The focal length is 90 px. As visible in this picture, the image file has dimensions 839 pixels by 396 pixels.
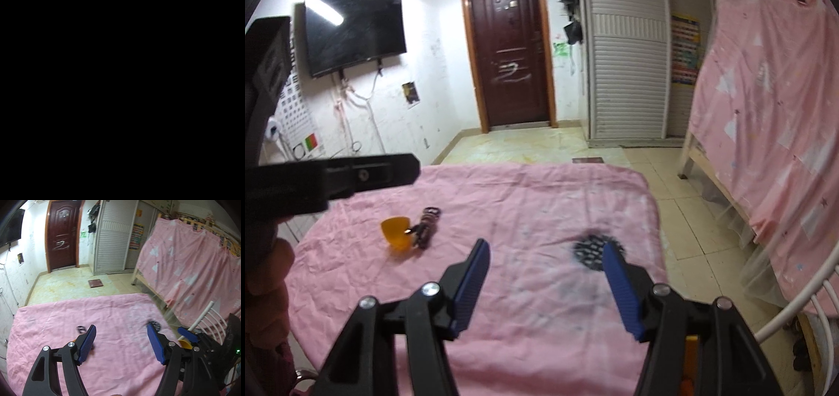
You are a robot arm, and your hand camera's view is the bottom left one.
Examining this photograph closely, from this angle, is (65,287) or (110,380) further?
(65,287)

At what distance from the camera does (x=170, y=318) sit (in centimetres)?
121.1

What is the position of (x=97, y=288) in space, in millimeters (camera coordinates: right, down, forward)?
(-438, -268, 1656)

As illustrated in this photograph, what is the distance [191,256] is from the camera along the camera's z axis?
83.9 centimetres

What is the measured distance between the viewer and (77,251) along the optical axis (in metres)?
1.888

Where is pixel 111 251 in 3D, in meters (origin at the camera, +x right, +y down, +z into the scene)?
(-0.203, -1.106, 1.772)

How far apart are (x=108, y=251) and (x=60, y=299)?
1352 mm

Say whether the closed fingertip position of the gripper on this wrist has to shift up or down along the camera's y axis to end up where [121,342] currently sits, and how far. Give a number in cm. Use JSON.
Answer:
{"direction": "down", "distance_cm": 7.0}

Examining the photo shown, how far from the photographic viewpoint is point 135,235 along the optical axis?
1749 mm

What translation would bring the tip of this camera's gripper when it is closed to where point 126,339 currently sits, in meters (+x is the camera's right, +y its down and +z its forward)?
(0.014, 0.064, 0.105)

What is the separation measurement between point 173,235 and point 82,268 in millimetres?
2224

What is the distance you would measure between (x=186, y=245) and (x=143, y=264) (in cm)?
85.1

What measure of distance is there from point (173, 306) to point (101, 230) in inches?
71.35

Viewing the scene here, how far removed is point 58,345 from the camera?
0.179 m

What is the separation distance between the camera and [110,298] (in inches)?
12.87

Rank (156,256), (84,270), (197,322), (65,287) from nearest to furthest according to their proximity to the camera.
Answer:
(197,322), (156,256), (65,287), (84,270)

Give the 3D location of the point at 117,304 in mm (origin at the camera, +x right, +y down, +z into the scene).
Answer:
(-12, 7, 318)

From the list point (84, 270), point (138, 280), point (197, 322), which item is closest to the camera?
point (197, 322)

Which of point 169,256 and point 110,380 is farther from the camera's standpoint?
point 169,256

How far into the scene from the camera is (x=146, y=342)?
0.235m

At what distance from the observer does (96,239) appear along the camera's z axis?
1.440m

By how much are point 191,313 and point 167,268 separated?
73.9 cm

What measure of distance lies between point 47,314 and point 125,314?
26.3cm

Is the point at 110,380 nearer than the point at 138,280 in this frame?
Yes

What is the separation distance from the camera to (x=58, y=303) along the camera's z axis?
0.269m

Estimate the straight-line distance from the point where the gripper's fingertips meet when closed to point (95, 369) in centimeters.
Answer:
13.1

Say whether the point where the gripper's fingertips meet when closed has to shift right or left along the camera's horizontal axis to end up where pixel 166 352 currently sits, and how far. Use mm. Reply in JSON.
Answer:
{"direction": "right", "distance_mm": 41}
